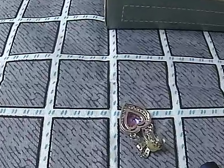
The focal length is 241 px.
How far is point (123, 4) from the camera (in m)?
0.160
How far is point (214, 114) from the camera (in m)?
0.140
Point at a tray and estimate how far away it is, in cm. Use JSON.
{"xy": [219, 15], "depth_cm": 16.5}
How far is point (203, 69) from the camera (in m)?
0.158
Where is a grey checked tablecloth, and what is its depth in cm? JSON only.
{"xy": [17, 69], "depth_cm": 15.9}
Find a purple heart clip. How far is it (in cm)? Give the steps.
Location: (138, 128)
Edges: (129, 135), (151, 120)
Size in pixels = √((151 − 129)² + (135 − 120)²) = 27 px
Physical size ≈ 1.5 cm
Distance = focal length × physical size / size in pixels = 241 × 1.5 / 27 = 13.4 cm
